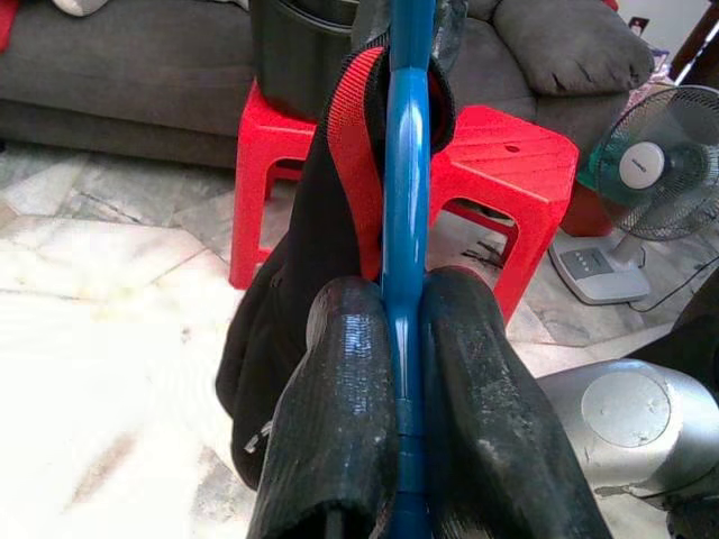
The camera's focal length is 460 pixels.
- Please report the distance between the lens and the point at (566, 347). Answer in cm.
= 117.1
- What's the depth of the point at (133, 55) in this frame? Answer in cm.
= 98.7
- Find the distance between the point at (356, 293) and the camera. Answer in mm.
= 86
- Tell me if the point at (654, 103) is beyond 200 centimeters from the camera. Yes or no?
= No
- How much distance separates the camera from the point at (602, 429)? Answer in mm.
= 309
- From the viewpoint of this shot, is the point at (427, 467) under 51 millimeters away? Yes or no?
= No
